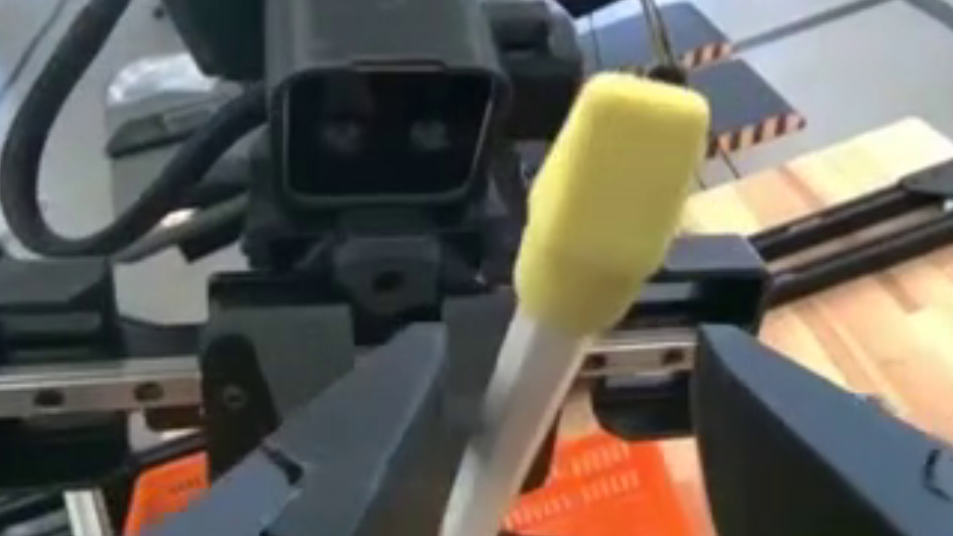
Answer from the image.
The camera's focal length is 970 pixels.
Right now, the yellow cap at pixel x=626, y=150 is 0.029 m from the gripper tips.
